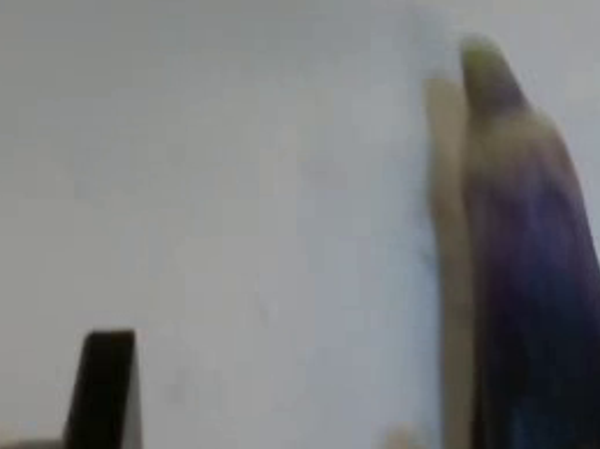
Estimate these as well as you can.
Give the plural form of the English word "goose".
Geese
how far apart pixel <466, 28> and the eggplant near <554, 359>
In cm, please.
9.0 cm
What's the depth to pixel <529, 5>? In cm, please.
35.1 cm
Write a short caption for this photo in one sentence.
A blurry dark purple eggplant with a greenish tip lies on a pale surface.
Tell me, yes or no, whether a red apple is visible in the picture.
No, there isn't one.
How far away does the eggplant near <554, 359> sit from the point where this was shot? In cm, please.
30.7 cm
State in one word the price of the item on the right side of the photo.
Unknown
